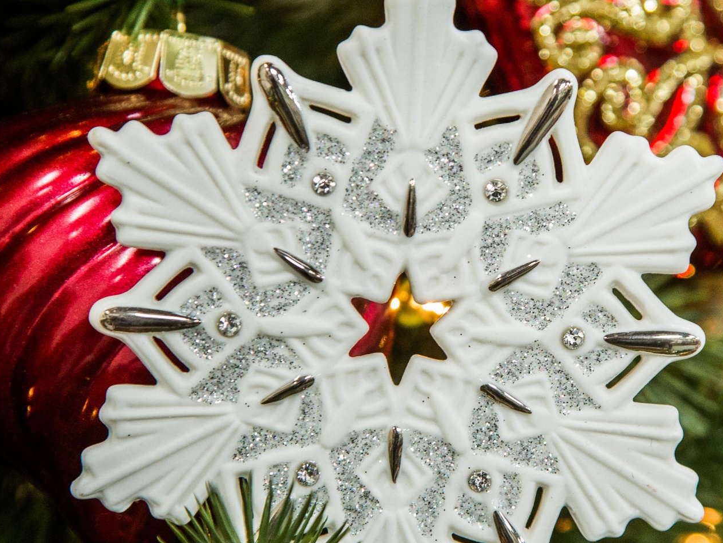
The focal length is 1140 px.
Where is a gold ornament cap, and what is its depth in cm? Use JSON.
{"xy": [176, 65], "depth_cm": 20.5}
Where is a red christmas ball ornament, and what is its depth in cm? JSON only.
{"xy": [44, 269], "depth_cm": 18.8}
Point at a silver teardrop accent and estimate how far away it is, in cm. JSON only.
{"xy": [144, 319], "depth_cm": 18.4}
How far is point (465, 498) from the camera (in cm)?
20.7
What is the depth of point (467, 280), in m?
0.197
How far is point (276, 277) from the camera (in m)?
0.193
